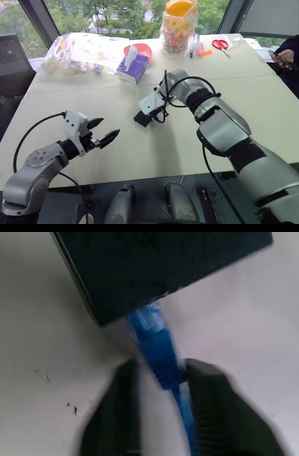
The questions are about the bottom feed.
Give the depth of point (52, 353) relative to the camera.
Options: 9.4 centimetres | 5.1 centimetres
9.4 centimetres

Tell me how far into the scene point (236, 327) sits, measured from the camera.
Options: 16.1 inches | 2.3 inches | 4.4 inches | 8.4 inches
4.4 inches

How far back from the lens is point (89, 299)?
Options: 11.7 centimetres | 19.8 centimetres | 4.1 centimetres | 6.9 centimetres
6.9 centimetres

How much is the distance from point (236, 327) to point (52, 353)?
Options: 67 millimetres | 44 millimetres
67 millimetres

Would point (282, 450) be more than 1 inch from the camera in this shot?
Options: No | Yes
Yes

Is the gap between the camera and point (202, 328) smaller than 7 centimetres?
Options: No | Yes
No

